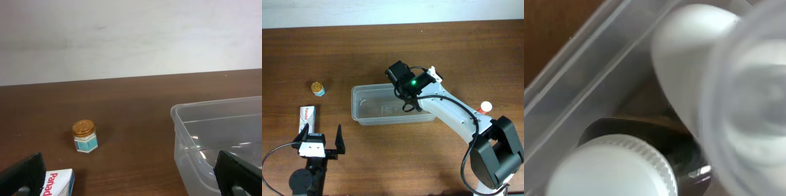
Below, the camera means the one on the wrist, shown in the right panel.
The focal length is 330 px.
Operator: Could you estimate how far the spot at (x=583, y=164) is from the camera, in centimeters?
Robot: Looks like 7 cm.
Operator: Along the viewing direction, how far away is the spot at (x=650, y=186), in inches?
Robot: Roughly 3 in.
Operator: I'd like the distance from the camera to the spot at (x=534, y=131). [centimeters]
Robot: 20 cm, roughly.
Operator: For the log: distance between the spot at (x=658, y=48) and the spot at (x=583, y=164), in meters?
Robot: Estimated: 0.04 m.
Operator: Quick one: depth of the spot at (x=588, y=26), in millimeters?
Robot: It's roughly 193 mm from the lens.
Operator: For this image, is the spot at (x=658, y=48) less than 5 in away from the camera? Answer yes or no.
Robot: yes
